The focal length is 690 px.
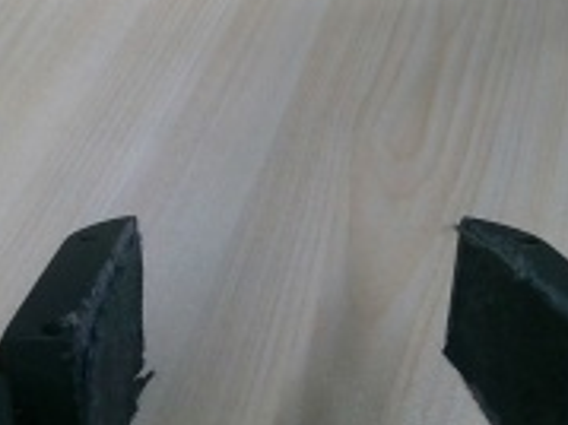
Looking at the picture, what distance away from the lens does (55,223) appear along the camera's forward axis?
177 millimetres

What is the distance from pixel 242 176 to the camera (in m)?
0.187

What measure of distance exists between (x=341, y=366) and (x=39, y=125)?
0.111 meters

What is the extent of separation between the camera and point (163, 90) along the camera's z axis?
0.678 feet

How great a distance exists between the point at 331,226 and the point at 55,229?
7.1cm

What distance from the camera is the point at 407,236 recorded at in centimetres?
17.7

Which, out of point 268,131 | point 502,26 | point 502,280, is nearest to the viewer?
point 502,280

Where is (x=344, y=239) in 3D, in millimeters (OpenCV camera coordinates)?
(15, 7, 176)

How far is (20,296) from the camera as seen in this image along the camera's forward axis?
164 millimetres

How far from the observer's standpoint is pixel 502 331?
0.091m

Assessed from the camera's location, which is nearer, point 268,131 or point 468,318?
point 468,318

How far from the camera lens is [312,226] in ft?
0.584

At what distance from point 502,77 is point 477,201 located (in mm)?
49

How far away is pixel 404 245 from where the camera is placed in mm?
176

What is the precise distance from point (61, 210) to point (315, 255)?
0.222 ft

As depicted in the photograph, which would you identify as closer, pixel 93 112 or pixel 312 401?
pixel 312 401

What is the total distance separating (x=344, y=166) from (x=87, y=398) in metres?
0.127

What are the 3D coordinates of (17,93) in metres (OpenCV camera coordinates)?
(-0.081, -0.036, 0.204)

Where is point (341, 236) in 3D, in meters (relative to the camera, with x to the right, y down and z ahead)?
(0.014, 0.006, 0.177)

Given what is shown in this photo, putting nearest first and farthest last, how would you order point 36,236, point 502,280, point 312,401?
point 502,280 < point 312,401 < point 36,236

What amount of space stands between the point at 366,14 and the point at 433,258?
0.313ft

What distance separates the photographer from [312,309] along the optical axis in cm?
16.4

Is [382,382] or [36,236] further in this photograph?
[36,236]
